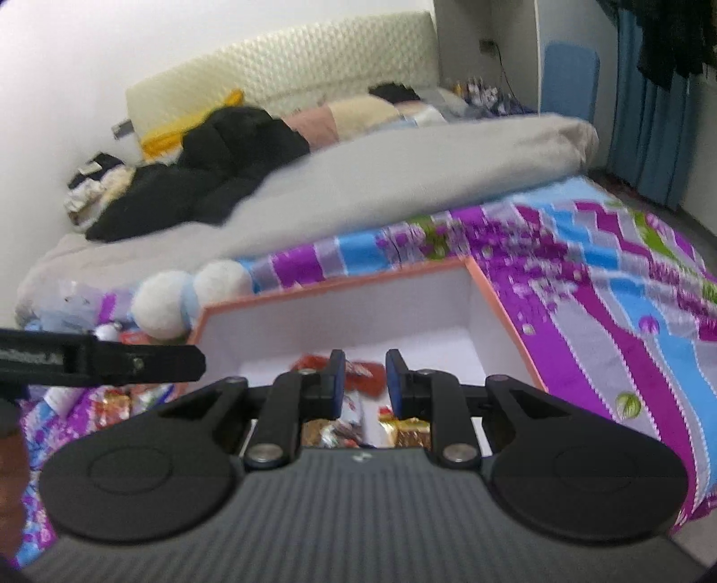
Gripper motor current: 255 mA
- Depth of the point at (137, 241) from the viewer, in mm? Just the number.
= 689
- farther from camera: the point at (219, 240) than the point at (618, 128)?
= No.
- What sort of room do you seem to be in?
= A bedroom
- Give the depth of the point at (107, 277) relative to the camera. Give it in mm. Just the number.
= 602
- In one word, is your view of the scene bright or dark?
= Bright
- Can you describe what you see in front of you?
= My black gripper is in front of an open white box with a few packets inside, standing on a colourful striped bed sheet with rumpled bedding behind it.
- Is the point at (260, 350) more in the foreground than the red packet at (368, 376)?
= No.
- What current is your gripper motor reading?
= 255 mA
